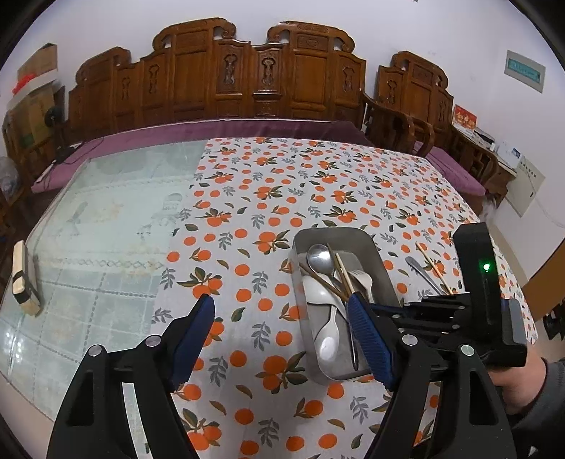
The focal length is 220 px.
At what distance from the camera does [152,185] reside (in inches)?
18.30

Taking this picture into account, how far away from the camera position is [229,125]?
3.437ft

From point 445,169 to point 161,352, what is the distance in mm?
1337

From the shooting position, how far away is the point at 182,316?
26.1cm

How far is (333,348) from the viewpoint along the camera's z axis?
235mm

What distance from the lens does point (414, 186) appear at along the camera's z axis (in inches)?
22.05

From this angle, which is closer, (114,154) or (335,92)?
(114,154)

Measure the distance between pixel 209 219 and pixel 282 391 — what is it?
30.4 cm

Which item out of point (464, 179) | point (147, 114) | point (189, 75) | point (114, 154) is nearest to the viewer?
point (114, 154)

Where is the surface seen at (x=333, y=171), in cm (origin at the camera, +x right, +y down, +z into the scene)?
(13.4, -15.1, 55.0)

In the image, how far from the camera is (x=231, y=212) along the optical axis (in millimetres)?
407

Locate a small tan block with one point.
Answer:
(23,278)

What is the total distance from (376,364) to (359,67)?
4.954 feet

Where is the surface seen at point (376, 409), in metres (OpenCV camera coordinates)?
(0.117, 0.220, 0.185)

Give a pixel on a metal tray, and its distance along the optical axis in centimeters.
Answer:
[369, 256], 32.2 centimeters

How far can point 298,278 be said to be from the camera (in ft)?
0.94

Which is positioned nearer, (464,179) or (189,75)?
(464,179)

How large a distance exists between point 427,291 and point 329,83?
4.157 feet

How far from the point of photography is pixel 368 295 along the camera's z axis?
0.949 ft
